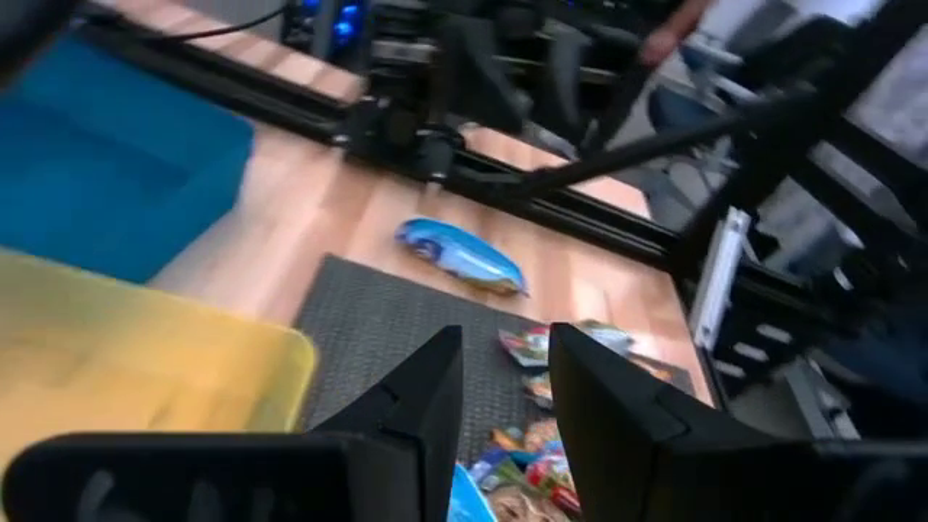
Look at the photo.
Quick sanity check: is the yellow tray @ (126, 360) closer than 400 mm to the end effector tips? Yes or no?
yes

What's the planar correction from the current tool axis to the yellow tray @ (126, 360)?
212 mm left / 91 mm down

